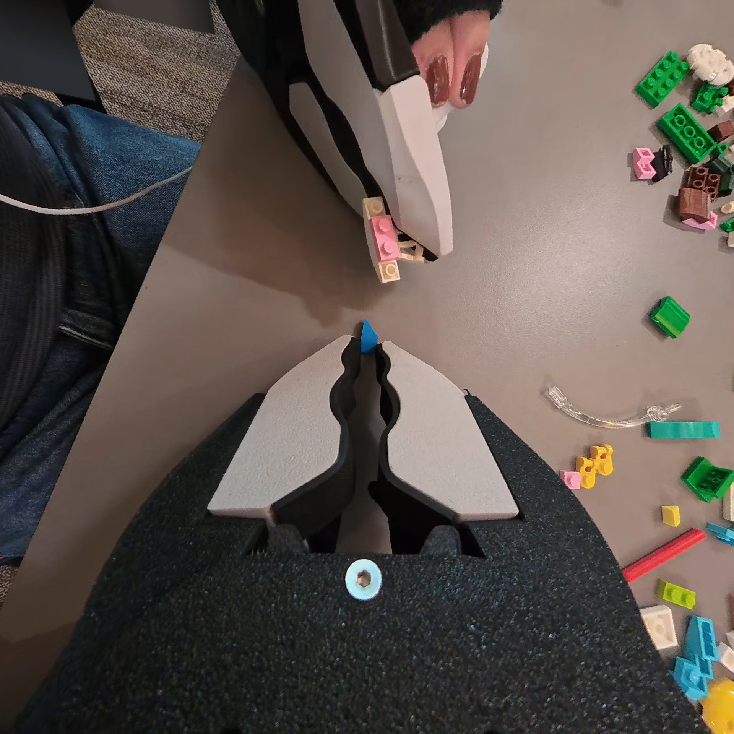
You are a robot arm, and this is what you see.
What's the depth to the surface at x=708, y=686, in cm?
Roughly 14.8 centimeters.

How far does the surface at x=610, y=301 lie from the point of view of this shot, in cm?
Maybe 16.3 centimeters.

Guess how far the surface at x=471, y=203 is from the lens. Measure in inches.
6.3 inches, roughly.

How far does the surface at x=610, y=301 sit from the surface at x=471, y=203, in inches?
3.5 inches

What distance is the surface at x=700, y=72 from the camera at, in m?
About 0.172 meters from the camera.

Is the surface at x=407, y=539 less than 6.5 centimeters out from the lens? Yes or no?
no

